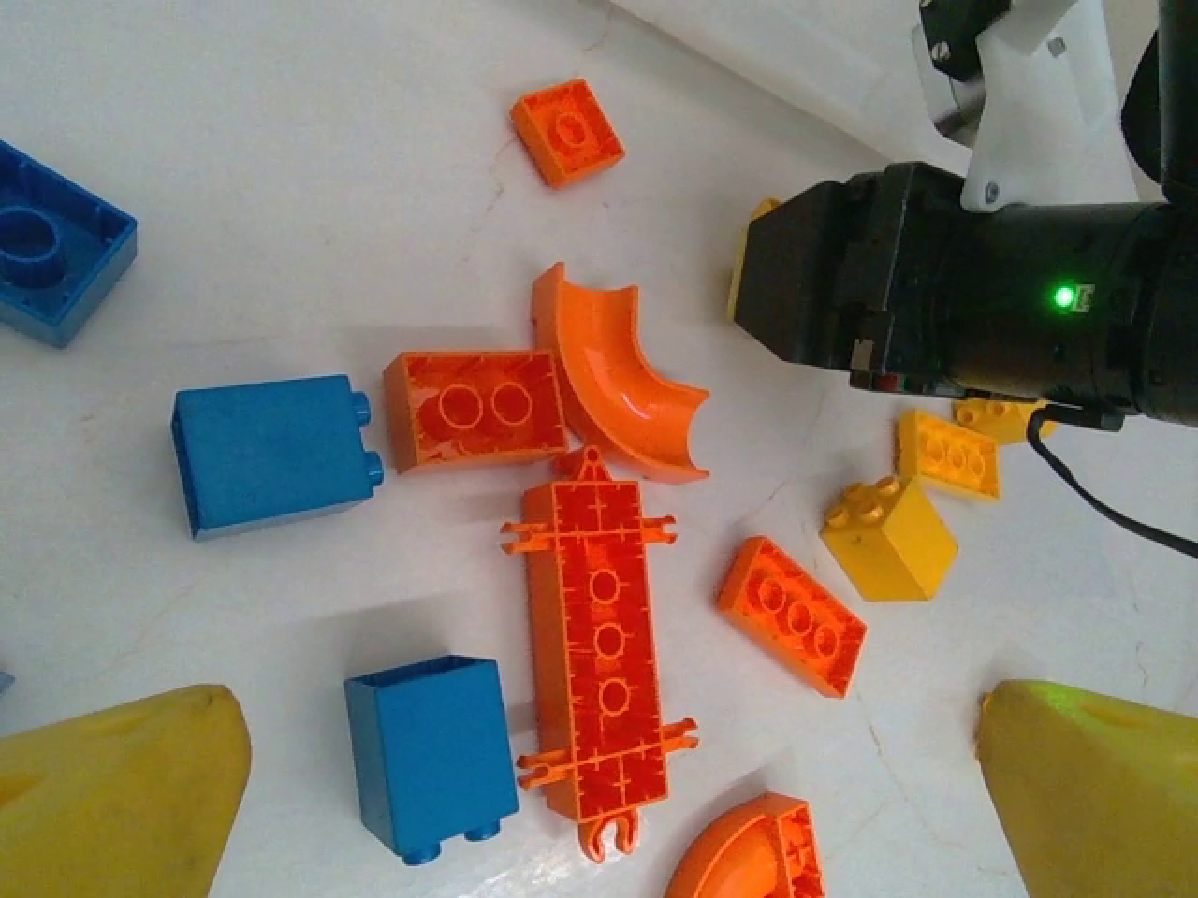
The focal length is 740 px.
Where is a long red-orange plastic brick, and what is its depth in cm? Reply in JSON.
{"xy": [584, 534], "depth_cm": 21.9}
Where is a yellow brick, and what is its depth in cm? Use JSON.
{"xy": [884, 532], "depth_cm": 27.9}
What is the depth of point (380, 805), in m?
0.176
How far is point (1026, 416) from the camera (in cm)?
35.2
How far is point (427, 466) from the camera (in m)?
0.201
